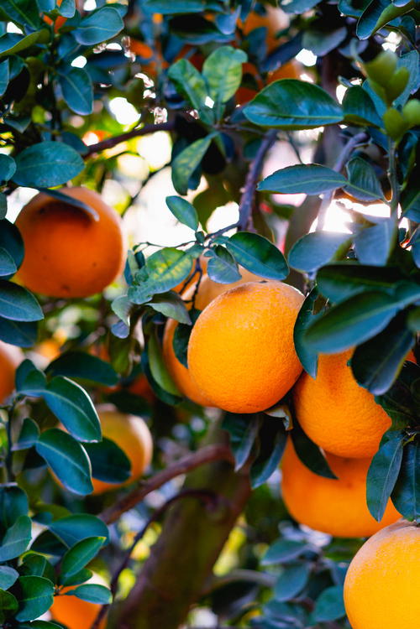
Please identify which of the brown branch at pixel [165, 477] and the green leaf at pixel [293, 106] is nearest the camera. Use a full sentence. Between the brown branch at pixel [165, 477] and the green leaf at pixel [293, 106], the one more in the foreground is the green leaf.
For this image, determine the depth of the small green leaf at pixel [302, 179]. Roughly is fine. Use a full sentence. Along the camera's viewing axis, the small green leaf at pixel [302, 179] is 631 millimeters out.
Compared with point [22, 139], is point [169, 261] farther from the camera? No
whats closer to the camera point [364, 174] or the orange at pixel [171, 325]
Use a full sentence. In this photo, of point [364, 174] and the orange at pixel [171, 325], the one closer to the camera is point [364, 174].
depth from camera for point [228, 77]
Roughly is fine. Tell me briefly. In camera coordinates, point [228, 77] has a depth of 767 millimeters.
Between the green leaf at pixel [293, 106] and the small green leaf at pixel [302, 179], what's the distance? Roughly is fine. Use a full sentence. From the green leaf at pixel [293, 106] to the small green leaf at pixel [302, 179] it is 42 millimeters.
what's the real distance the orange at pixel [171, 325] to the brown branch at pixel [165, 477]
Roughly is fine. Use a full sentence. The brown branch at pixel [165, 477] lies at a distance from the orange at pixel [171, 325] of about 170 millimeters.
